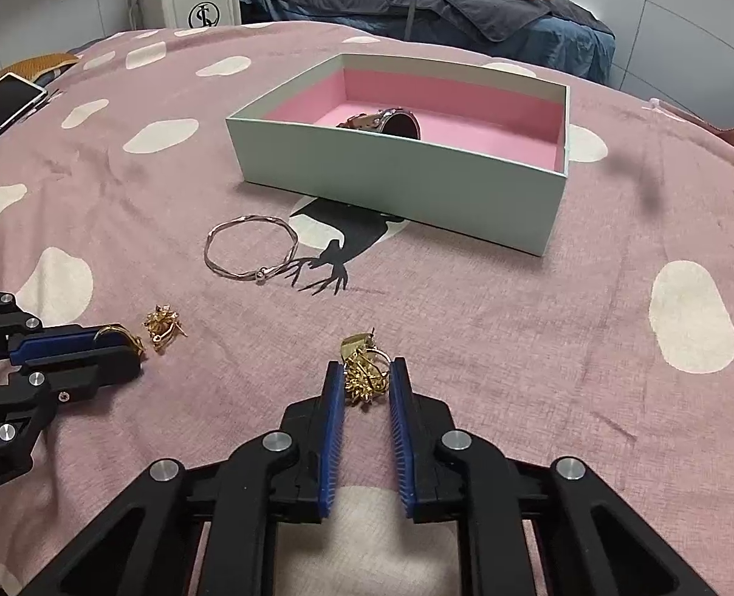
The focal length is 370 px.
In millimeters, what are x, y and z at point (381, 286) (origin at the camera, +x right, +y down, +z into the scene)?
(7, -5, 168)

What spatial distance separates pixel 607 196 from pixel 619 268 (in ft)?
0.236

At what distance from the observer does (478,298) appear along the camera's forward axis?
0.527 ft

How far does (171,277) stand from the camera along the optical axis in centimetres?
17.5

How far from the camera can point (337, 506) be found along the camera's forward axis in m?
0.104

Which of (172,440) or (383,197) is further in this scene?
(383,197)

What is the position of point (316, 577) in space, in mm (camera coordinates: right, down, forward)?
(-15, 83, 87)

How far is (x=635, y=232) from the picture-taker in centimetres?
17.9

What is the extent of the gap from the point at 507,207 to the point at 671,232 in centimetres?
12.7

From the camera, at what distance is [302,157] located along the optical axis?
0.199m

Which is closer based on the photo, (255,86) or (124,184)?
(124,184)

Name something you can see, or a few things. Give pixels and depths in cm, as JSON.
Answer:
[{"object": "massage bed", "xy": [431, 2], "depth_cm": 67.3}]

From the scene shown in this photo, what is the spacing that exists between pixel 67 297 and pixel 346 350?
0.497 feet

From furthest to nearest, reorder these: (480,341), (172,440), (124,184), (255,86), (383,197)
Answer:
(255,86)
(124,184)
(383,197)
(480,341)
(172,440)

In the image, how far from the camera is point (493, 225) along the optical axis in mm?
175

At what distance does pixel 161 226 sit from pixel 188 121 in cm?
14.9

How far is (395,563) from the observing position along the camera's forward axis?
88 mm

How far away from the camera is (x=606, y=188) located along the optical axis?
21.0 cm
